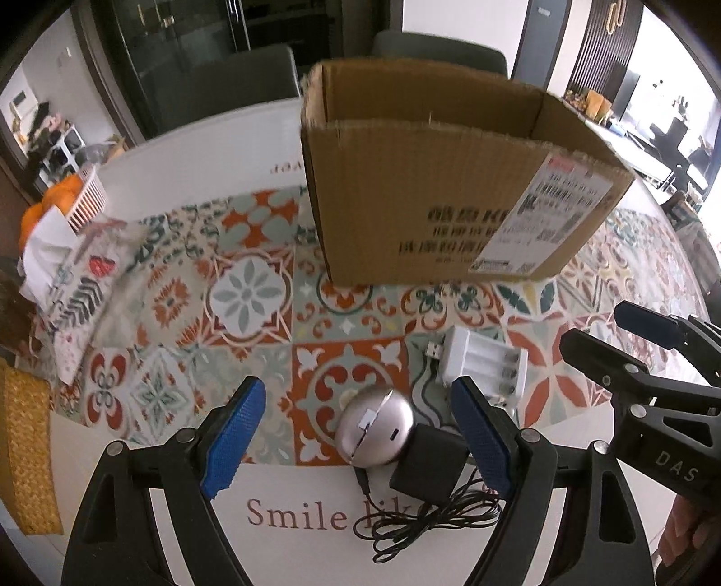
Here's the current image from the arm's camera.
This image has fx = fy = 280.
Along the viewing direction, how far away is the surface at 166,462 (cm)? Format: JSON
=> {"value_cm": 5.4}
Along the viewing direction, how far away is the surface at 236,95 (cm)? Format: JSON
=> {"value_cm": 45.1}
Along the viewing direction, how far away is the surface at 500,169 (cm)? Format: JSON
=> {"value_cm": 13.2}
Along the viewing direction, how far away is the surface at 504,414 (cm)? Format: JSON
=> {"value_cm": 8.1}
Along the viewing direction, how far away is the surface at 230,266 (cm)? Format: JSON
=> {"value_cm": 25.9}
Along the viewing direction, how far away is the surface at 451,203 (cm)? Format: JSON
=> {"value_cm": 15.7}
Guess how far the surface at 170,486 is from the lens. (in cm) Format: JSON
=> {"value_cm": 4.6}
